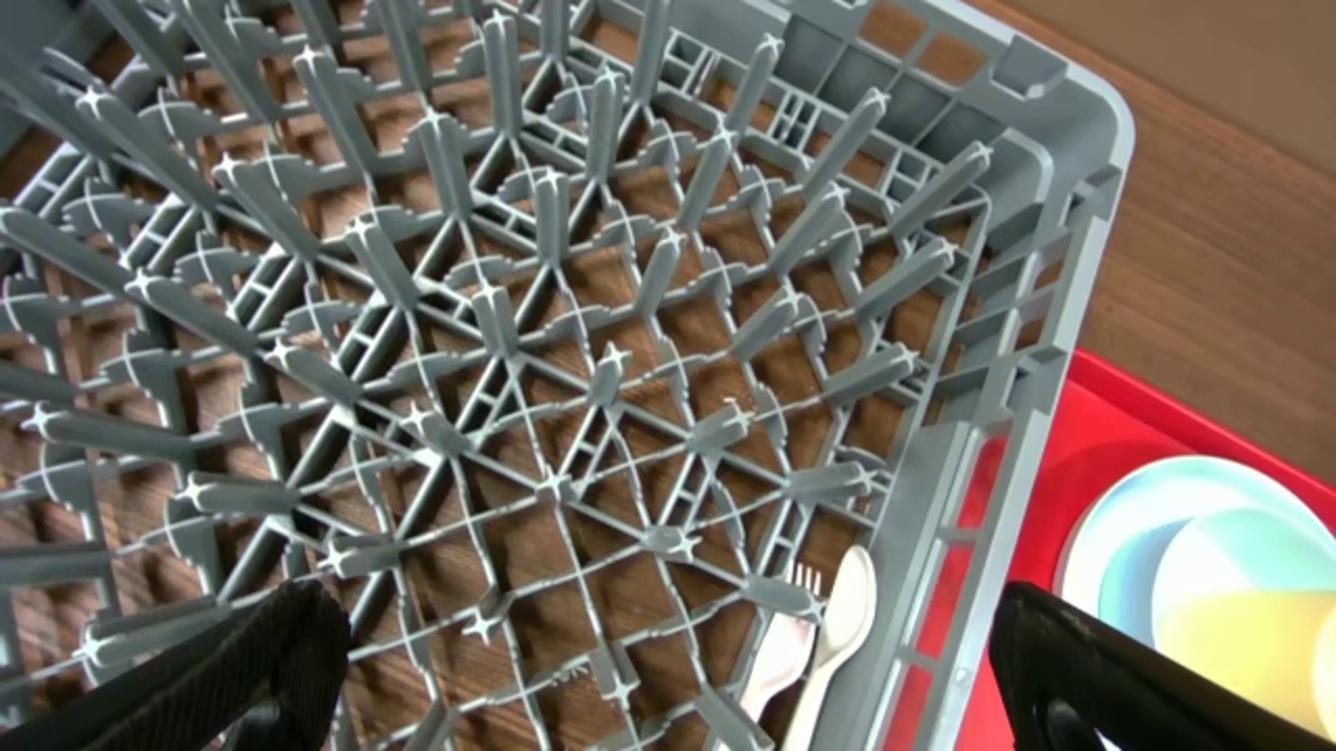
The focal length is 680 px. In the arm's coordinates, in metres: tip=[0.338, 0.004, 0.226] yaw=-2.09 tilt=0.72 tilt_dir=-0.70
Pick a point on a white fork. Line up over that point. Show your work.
White fork: at (790, 635)
Going straight down, the gripper lands at: (586, 567)
Offset right in the image ≈ 0.093 m
Offset up in the image ≈ -0.029 m
Image right, in the arm's axes = (cos(yaw), sin(yaw)) = (cos(-2.09), sin(-2.09)) = (-0.496, -0.868)
Image up, in the arm's axes = (-sin(yaw), cos(yaw)) = (0.868, -0.496)
Move = offset right * image right + offset up * image up = 0.093 * (-0.496, -0.868) + (-0.029) * (0.868, -0.496) = (-0.071, -0.066) m
Target = tip + move = (0.338, 0.004) + (-0.071, -0.066) = (0.267, -0.062) m
Distance to move = sqrt((-0.071)^2 + (-0.066)^2) = 0.097 m
Already lined up (within 0.02 m)? 0.097 >= 0.02, so no
